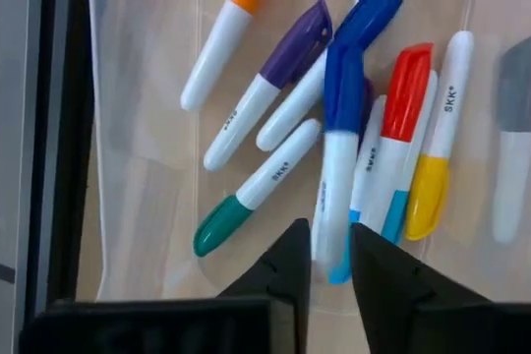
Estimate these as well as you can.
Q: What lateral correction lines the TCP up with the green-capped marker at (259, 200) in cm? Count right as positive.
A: -3.0
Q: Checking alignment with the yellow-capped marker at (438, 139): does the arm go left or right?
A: right
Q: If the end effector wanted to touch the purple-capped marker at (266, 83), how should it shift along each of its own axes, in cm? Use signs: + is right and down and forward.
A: -2.6, -4.8, 4.3
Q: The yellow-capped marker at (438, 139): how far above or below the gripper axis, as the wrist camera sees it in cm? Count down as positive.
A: -2.6
